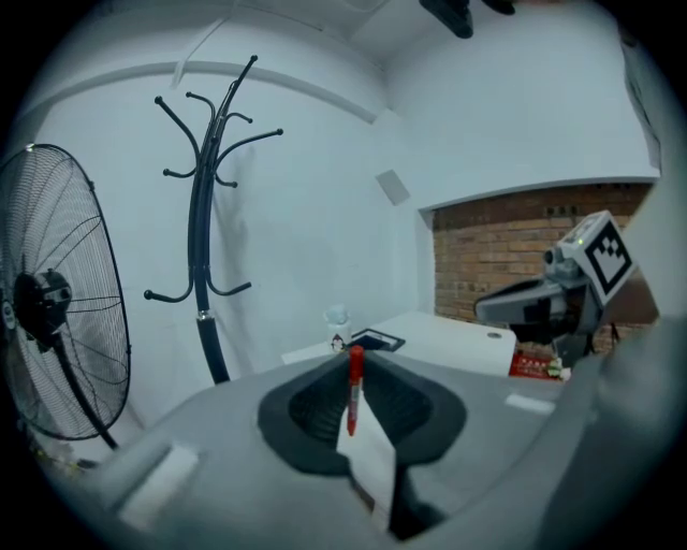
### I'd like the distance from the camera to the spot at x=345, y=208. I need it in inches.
Its depth is about 31 in.

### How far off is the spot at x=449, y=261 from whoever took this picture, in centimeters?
The depth is 93 cm.

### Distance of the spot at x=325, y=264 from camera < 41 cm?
No

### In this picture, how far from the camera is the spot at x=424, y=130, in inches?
That's 30 in.

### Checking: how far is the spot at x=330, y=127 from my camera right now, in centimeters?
Looks like 73 cm.

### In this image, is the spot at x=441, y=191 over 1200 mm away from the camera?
No

